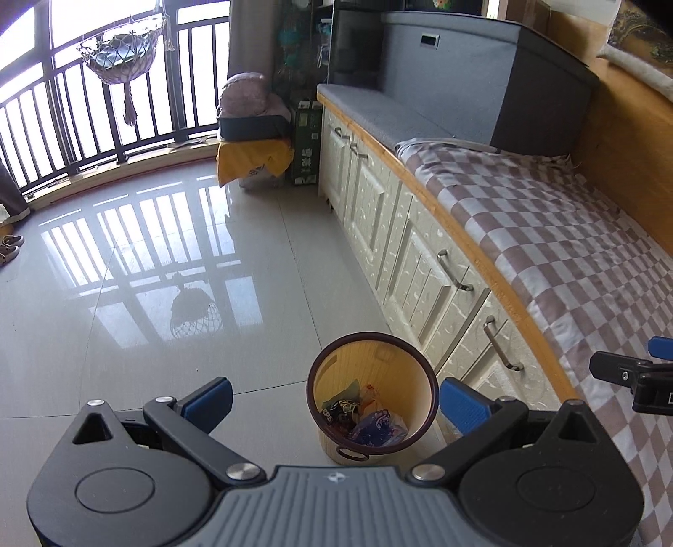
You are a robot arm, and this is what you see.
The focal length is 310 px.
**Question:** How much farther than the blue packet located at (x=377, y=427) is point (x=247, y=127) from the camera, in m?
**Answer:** 0.521 m

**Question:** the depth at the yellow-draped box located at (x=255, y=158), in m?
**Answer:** 1.217 m

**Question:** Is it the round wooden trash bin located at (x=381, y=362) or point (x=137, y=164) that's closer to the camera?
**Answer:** the round wooden trash bin located at (x=381, y=362)

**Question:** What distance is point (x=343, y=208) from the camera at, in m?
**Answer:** 1.111 m

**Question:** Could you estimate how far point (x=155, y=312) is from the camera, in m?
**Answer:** 0.929 m

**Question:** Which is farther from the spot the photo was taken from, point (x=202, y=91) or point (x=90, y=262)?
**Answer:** point (x=202, y=91)

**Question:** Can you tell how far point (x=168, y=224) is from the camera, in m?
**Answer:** 1.241 m

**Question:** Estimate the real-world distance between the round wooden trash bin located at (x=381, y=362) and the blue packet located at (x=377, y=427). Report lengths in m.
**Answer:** 0.141 m

